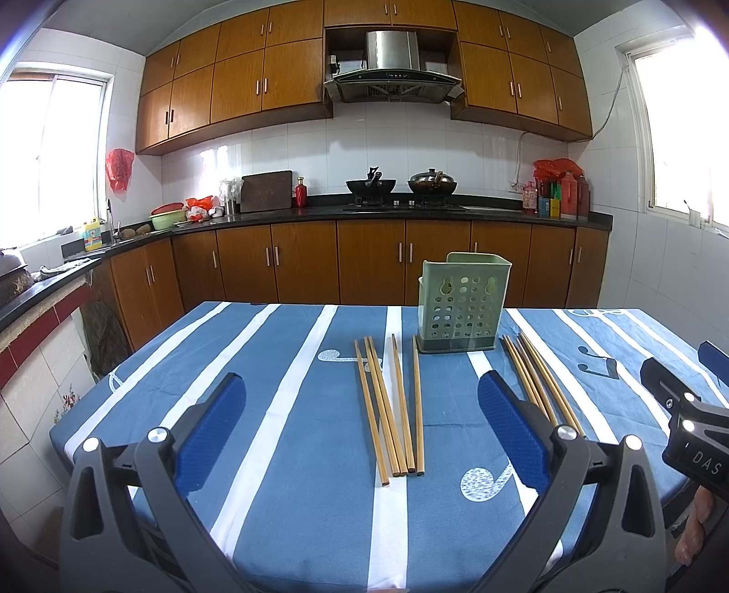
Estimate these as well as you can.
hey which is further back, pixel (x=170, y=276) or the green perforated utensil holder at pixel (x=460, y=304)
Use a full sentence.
Seen from the camera, of pixel (x=170, y=276) and the green perforated utensil holder at pixel (x=460, y=304) the further one is pixel (x=170, y=276).

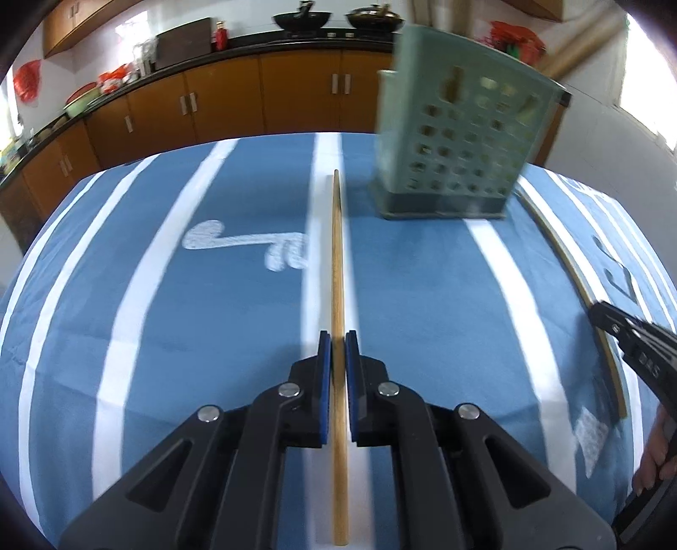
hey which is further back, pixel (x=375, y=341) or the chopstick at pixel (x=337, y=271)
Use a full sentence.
Seen from the camera, of pixel (x=375, y=341) and the chopstick at pixel (x=337, y=271) the further one is the chopstick at pixel (x=337, y=271).

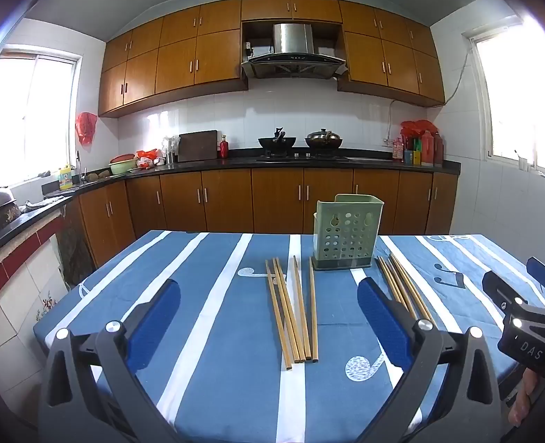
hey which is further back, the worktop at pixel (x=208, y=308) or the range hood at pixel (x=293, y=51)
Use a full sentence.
Seen from the camera, of the worktop at pixel (x=208, y=308) and the range hood at pixel (x=293, y=51) the further one is the range hood.

